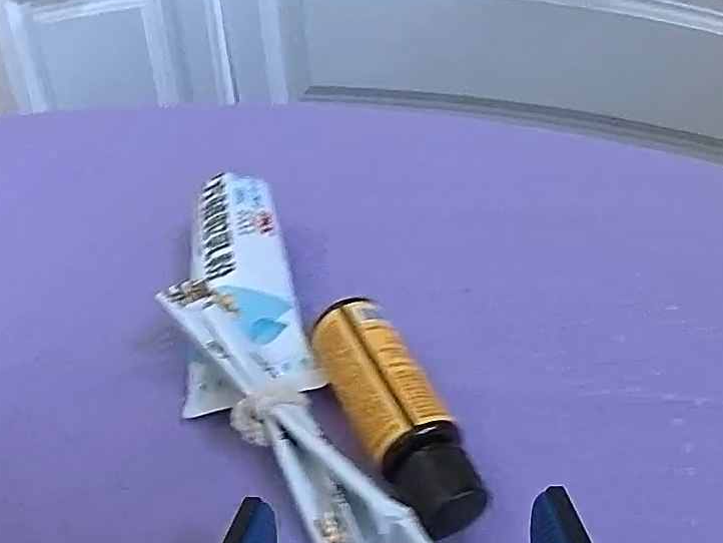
width of the amber bottle in scene ... 2.4 cm
Euclidean distance the knotted white sachet @ (274, 388) to the amber bottle @ (395, 408) ... 3.7 cm
